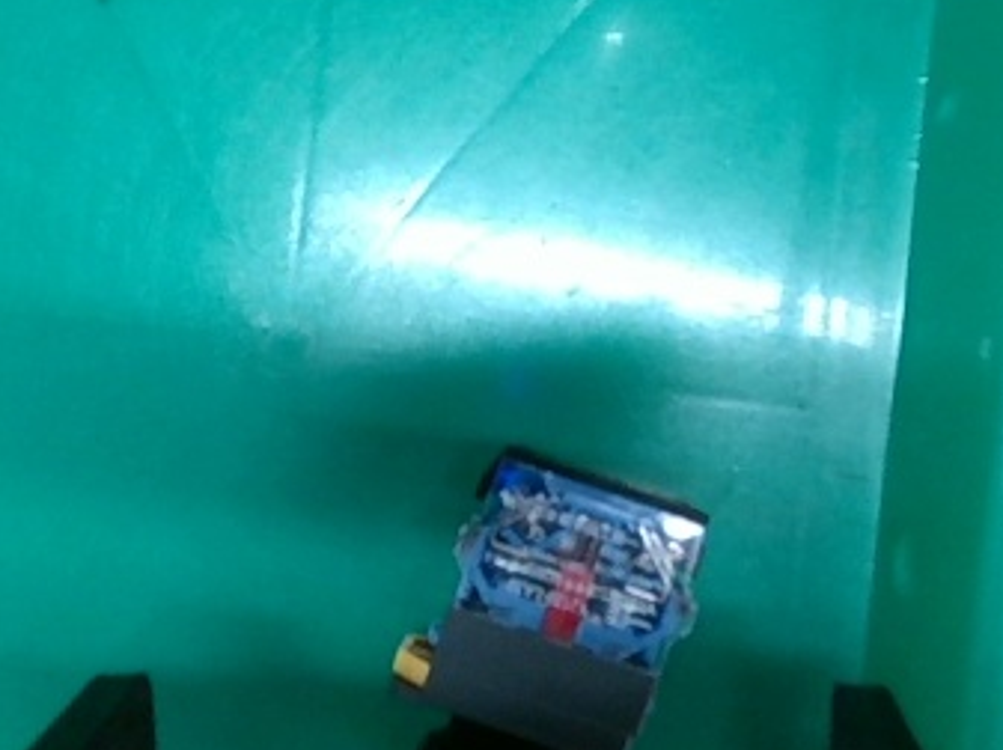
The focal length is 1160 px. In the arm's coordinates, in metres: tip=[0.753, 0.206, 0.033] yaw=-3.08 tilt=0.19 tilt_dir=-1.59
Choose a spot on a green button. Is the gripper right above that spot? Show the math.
Green button: pixel (566, 602)
Where the gripper would land: (505, 696)
Gap right in the picture ≈ 0.009 m
Gap up in the picture ≈ 0.013 m
Picture right, in the arm's axes = (cos(yaw), sin(yaw)) = (cos(-3.08), sin(-3.08)) = (-0.998, -0.062)
Picture up, in the arm's axes = (-sin(yaw), cos(yaw)) = (0.062, -0.998)
Move = gap right × picture right + gap up × picture up = 0.009 × (-0.998, -0.062) + 0.013 × (0.062, -0.998) = (-0.008, -0.014) m
Target = tip + move = (0.753, 0.206) + (-0.008, -0.014) = (0.745, 0.192) m
Distance to move = √((-0.008)² + (-0.014)²) = 0.016 m
Lined up (within 0.02 m)? 0.016 < 0.02, so yes
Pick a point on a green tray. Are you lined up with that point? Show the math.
Green tray: pixel (215, 22)
Where the gripper would land: (505, 696)
Gap right in the picture ≈ -0.051 m
Gap up in the picture ≈ 0.110 m
Picture right, in the arm's axes = (cos(yaw), sin(yaw)) = (cos(-3.08), sin(-3.08)) = (-0.998, -0.062)
Picture up, in the arm's axes = (-sin(yaw), cos(yaw)) = (0.062, -0.998)
Move = gap right × picture right + gap up × picture up = -0.051 × (-0.998, -0.062) + 0.110 × (0.062, -0.998) = (0.058, -0.107) m
Target = tip + move = (0.753, 0.206) + (0.058, -0.107) = (0.811, 0.099) m
Distance to move = √(0.058² + (-0.107)²) = 0.122 m
Lined up (within 0.02 m)? 0.122 ≥ 0.02, so no
